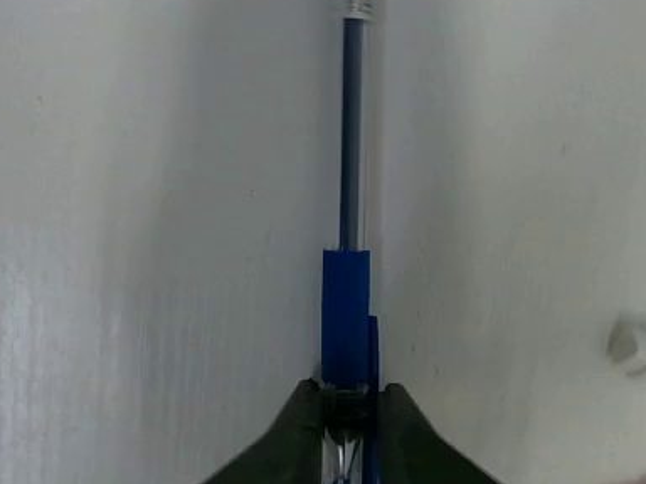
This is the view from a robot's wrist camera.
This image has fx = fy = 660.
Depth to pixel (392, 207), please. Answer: Pixel (392, 207) sits about 14.8cm away.
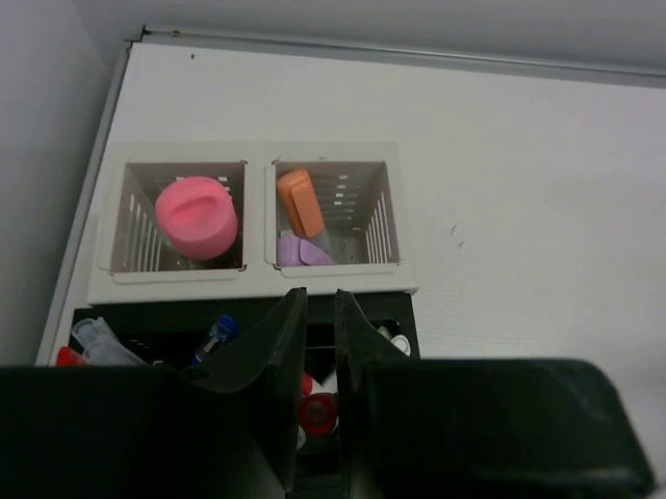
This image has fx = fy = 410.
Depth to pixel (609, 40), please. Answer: Pixel (609, 40) sits about 53.4cm away.
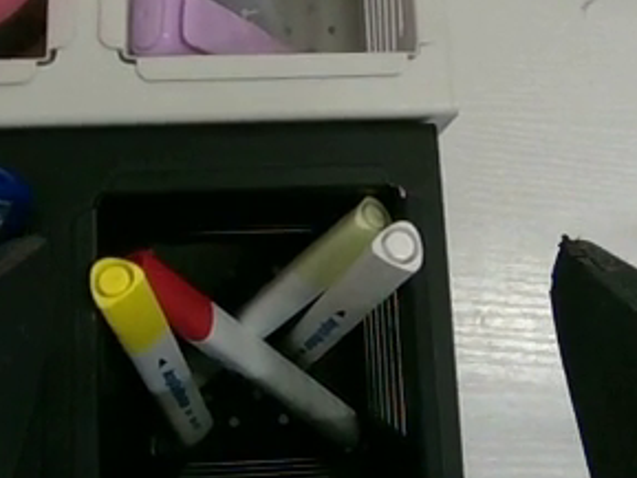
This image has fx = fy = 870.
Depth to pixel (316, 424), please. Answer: Pixel (316, 424) sits about 28.1cm away.
